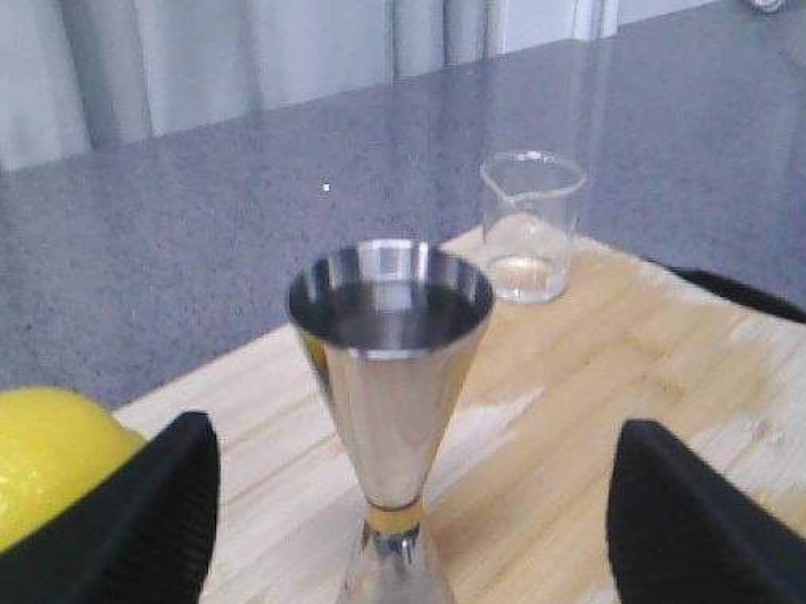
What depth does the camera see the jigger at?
0.191 m
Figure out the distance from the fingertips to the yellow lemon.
0.137 m
